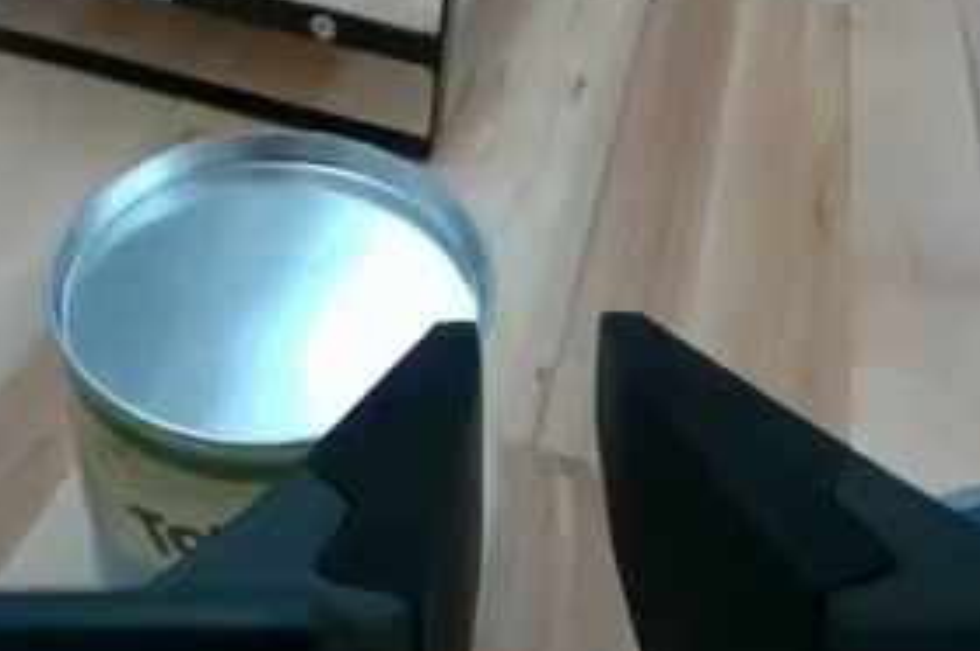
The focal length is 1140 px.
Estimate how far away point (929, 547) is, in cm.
6.2
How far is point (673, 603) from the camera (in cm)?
8.2
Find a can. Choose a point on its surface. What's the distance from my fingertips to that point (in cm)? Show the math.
Where the fingertips would meet: at (536, 367), depth ≈ 11.0 cm
Can: at (267, 260), depth ≈ 17.4 cm
Ahead = object depth - fingertip depth = 17.4 - 11.0 = 6.4 cm
Right of the fingertips ≈ -3.5 cm
Down from the fingertips ≈ -0.5 cm
Distance = √(ahead² + right² + down²) = √(6.4² + (-3.5)² + (-0.5)²) = 7.3 cm
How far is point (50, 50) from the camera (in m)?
0.383
